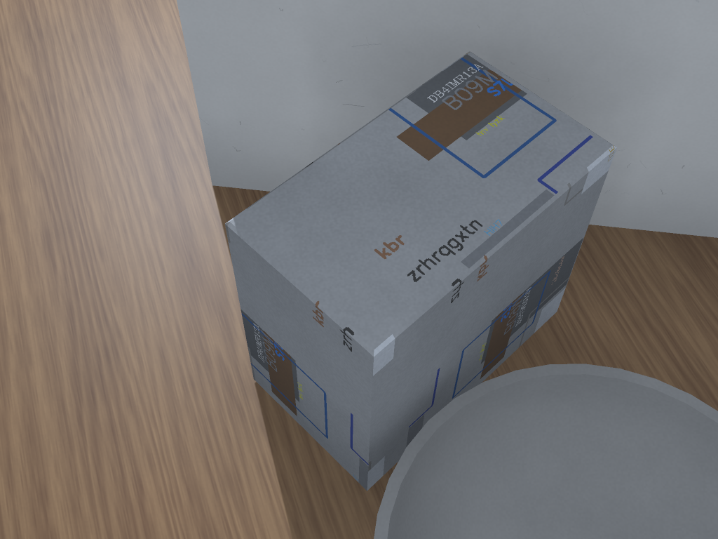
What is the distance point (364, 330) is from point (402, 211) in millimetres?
32

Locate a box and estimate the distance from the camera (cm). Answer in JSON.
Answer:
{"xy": [414, 258], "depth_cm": 18.7}

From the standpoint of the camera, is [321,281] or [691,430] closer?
[321,281]

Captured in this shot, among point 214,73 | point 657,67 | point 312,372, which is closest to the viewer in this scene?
point 312,372

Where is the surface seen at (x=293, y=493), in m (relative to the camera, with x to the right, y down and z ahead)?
(-0.017, 0.060, 0.234)

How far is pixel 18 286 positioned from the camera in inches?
10.65

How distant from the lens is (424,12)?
0.743ft

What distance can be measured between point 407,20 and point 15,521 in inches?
6.51

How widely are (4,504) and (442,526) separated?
11.5 cm

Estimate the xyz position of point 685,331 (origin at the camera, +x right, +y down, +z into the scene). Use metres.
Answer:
(0.098, 0.019, 0.264)

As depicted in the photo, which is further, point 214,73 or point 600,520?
point 214,73

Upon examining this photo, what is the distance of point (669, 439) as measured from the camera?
226mm

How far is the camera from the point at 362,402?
0.20 m

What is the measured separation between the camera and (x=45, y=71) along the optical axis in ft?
1.07

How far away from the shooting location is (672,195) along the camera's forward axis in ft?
0.89

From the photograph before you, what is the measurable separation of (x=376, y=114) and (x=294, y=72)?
0.03 metres

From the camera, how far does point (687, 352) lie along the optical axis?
260mm

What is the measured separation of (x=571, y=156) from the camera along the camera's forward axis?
204mm
